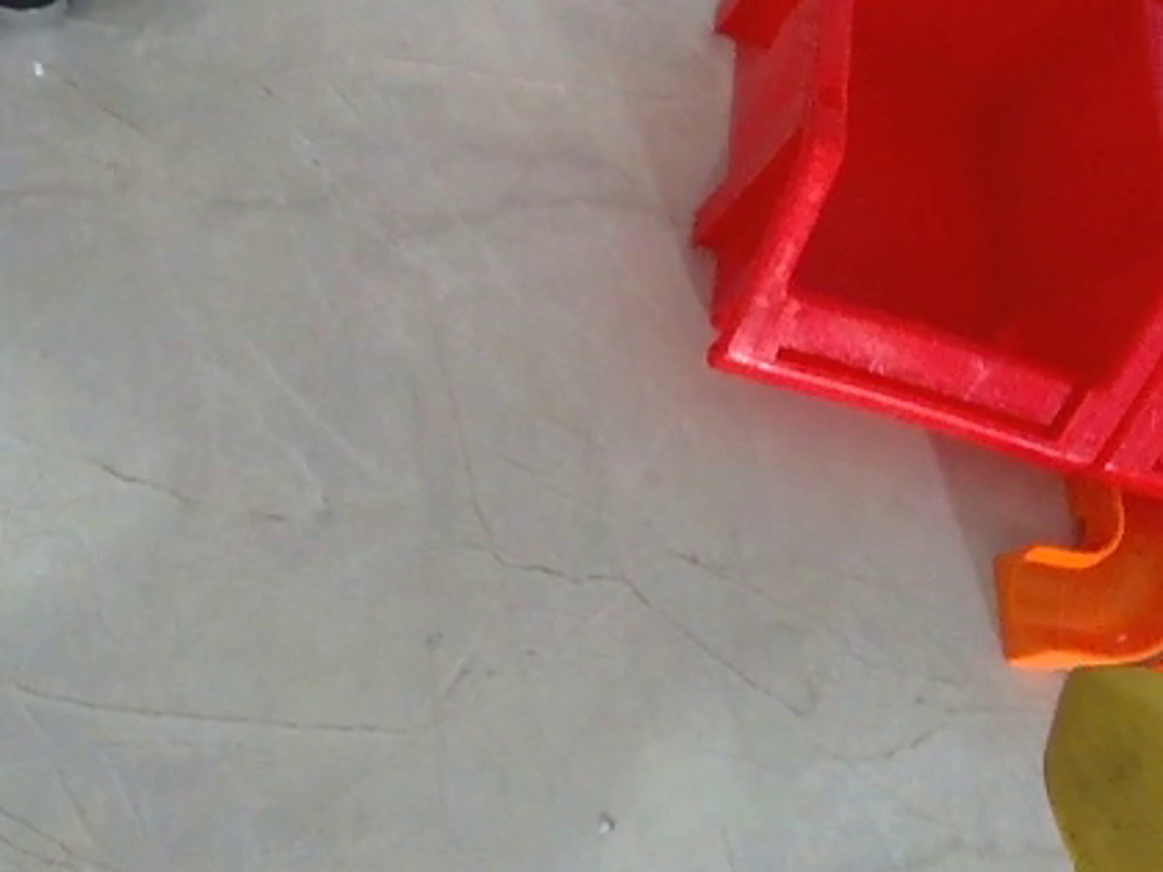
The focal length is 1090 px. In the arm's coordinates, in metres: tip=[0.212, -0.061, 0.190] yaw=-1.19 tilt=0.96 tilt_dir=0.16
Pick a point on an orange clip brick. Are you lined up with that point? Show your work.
Orange clip brick: pixel (1103, 602)
Spot straight below the gripper: (256, 822)
Offset right in the picture ~ 0.236 m
Offset up in the picture ~ 0.060 m
Picture right, in the arm's axes = (cos(yaw), sin(yaw)) = (cos(-1.19), sin(-1.19)) = (0.372, -0.928)
Picture up, in the arm's axes = (-sin(yaw), cos(yaw)) = (0.928, 0.372)
Move = offset right * picture right + offset up * picture up = 0.236 * (0.372, -0.928) + 0.060 * (0.928, 0.372) = (0.143, -0.197) m
Target = tip + move = (0.212, -0.061) + (0.143, -0.197) = (0.355, -0.258) m
Distance to move = sqrt(0.143**2 + (-0.197)**2) = 0.243 m
Lined up (within 0.02 m)? 0.243 >= 0.02, so no
